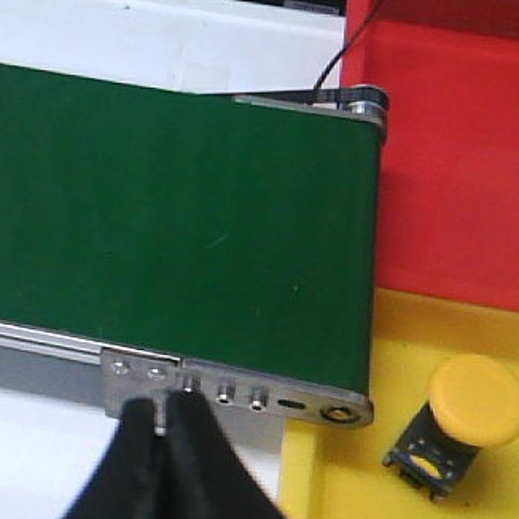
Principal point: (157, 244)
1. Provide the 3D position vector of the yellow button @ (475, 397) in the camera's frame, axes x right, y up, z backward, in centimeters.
[12.4, -6.0, -30.8]
